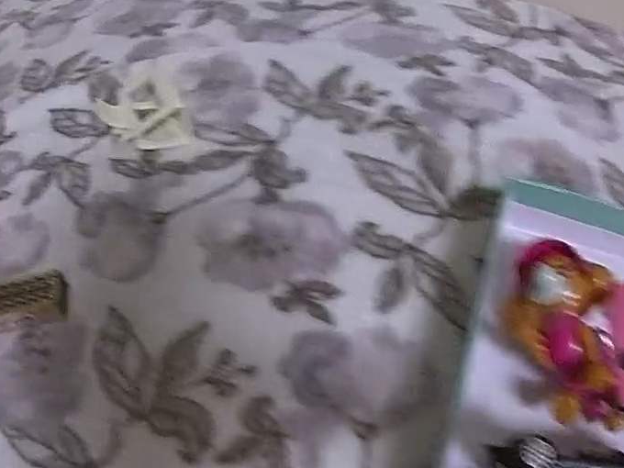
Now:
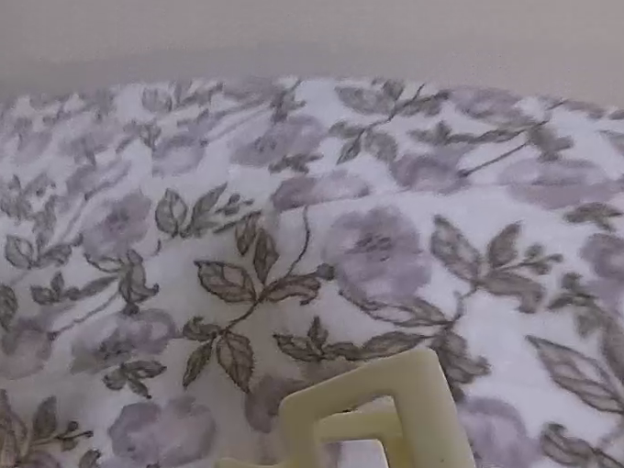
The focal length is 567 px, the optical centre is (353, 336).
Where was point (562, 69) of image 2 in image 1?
out of view
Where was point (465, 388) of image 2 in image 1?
[281, 192]
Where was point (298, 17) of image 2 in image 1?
out of view
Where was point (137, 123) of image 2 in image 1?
[16, 11]
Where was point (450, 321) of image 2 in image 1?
[273, 140]
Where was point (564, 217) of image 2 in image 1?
[396, 63]
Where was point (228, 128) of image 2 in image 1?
[97, 7]
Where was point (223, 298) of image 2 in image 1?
[70, 135]
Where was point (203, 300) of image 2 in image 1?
[52, 139]
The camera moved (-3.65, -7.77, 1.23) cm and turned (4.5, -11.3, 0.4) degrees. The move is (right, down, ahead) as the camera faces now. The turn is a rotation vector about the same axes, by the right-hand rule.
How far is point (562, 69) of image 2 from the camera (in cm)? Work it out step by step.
Match in image 1: out of view, so can't triangulate
Depth by eye ≈ 38.1 cm
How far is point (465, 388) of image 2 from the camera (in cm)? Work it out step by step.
Match in image 1: (281, 192)
Lens distortion: small
Without the rotation = (281, 192) rotated by (-4.5, 11.3, -0.4) degrees = (393, 239)
Shift in y = 239 - 388 = -149 px
Pixels from centre = 239 - 336 = -97 px
Depth = (focal length · move down - pixels from centre · move ahead) / shift = (567 · (-7.77) - (-97) · 1.23) / (-149) = (-4405.59 - (-119.31)) / (-149) = -4286.28 / (-149) = 28.8 cm
